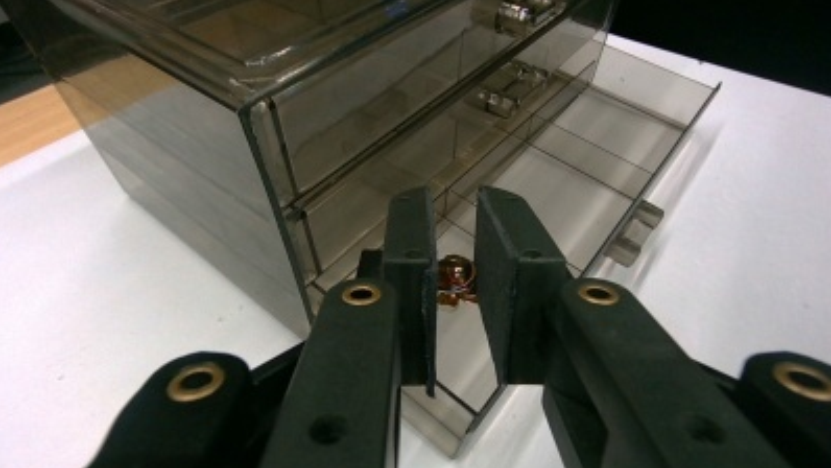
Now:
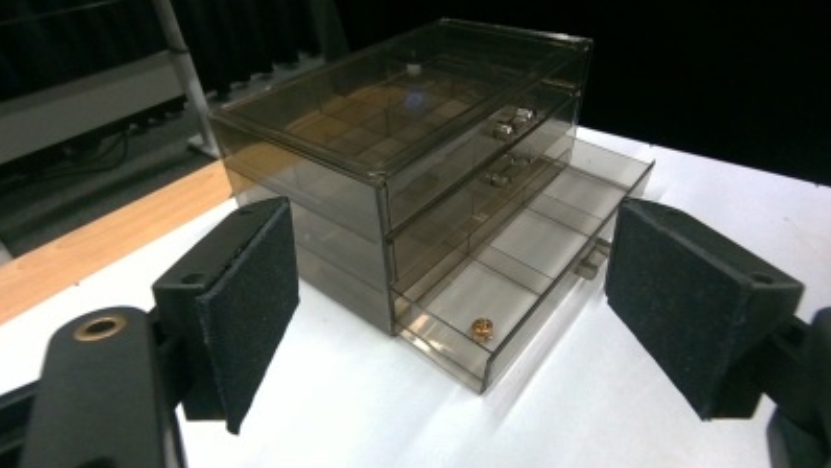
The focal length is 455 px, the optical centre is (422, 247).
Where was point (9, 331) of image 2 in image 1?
out of view
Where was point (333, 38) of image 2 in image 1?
out of view
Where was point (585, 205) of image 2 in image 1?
[614, 145]
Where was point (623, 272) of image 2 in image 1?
on the gripper
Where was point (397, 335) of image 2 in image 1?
hidden
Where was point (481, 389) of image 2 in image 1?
[454, 451]
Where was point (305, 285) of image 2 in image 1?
[195, 258]
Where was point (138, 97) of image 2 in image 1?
out of view
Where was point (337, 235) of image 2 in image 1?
[211, 194]
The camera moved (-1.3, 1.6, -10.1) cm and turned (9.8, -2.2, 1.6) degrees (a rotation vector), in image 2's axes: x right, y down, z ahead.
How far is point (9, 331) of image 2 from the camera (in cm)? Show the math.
Match in image 1: out of view, so can't triangulate
Depth by eye ≈ 27.5 cm
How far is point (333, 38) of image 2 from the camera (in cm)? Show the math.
Match in image 1: out of view, so can't triangulate
Depth by eye ≈ 138.3 cm
